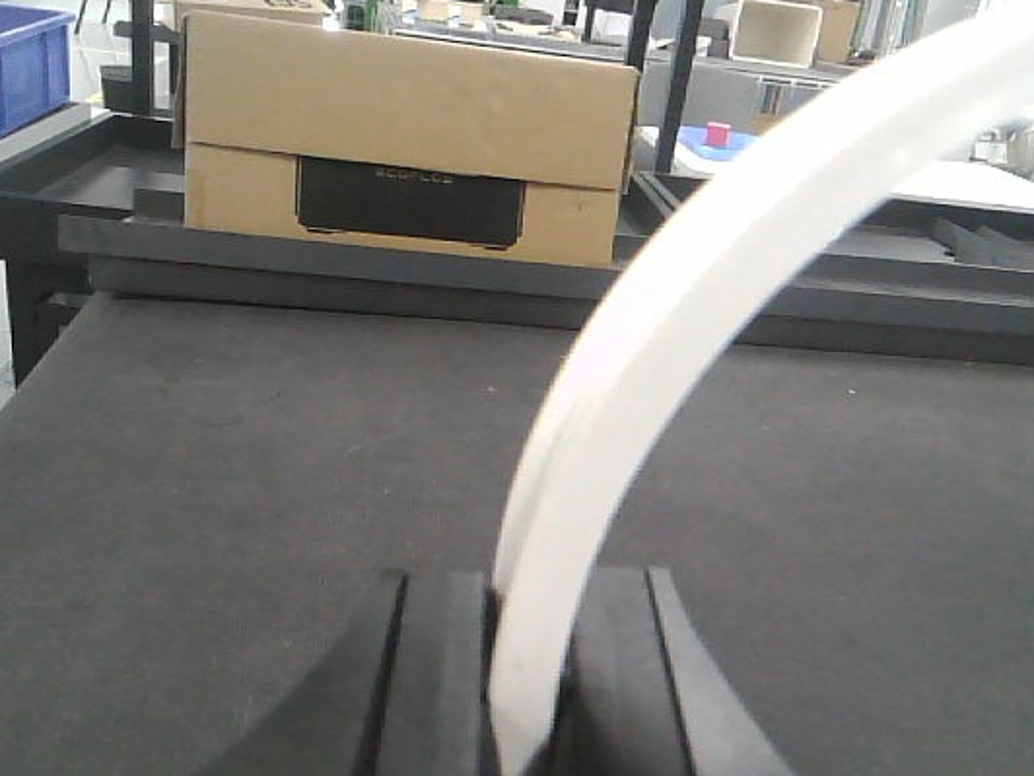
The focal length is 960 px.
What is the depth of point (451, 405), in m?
0.872
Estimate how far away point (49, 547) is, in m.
0.622
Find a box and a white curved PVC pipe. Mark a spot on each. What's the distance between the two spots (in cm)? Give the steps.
Box: at (354, 139), depth ~ 98.9 cm
White curved PVC pipe: at (828, 164), depth ~ 8.4 cm
Gap across the image ~ 28.0 cm
Depth gap = 98.9 - 8.4 = 90.5 cm
Total distance = sqrt(gap across the image**2 + depth gap**2) = sqrt(28.0**2 + 90.5**2) = 94.7 cm
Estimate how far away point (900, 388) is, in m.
1.045
